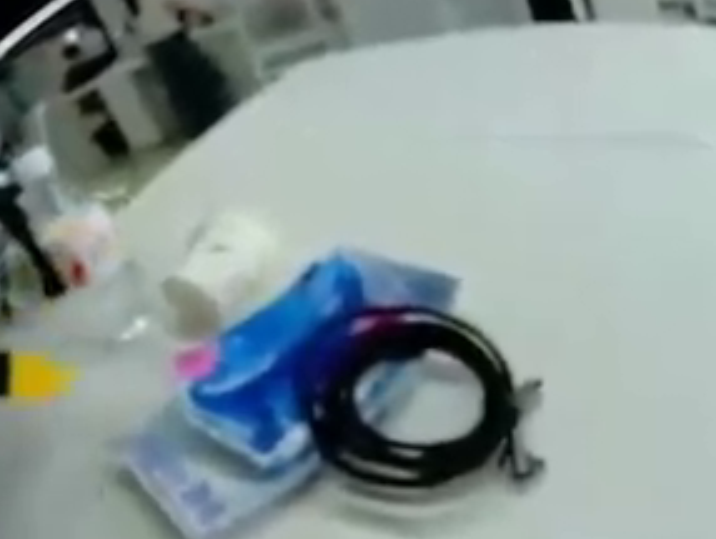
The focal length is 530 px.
[INFO] camera depth of the surface at x=366, y=457: 9.2 inches
[INFO] the surface at x=261, y=467 vs the surface at x=391, y=146 closest: The surface at x=261, y=467
[INFO] distance camera to the surface at x=516, y=88: 25.6 inches
[INFO] depth at the surface at x=677, y=324: 10.7 inches
[INFO] camera depth of the surface at x=612, y=41: 30.9 inches
[INFO] measured depth of the surface at x=131, y=452: 10.5 inches
[INFO] 3D dist the surface at x=261, y=467 to the surface at x=516, y=88: 23.1 inches
